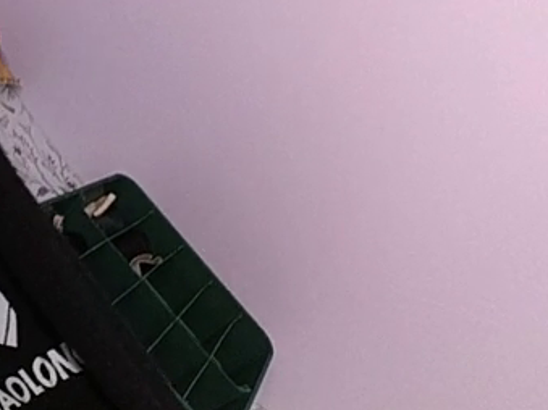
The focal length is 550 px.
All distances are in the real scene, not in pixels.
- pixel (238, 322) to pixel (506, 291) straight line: 347 mm.
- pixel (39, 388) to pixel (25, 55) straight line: 772 mm.
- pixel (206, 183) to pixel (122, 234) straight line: 134 mm.
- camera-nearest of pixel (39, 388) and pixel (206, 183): Pixel (39, 388).
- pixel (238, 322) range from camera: 698 mm.
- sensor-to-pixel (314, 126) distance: 678 mm.
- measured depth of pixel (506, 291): 658 mm.
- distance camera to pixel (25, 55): 747 mm.
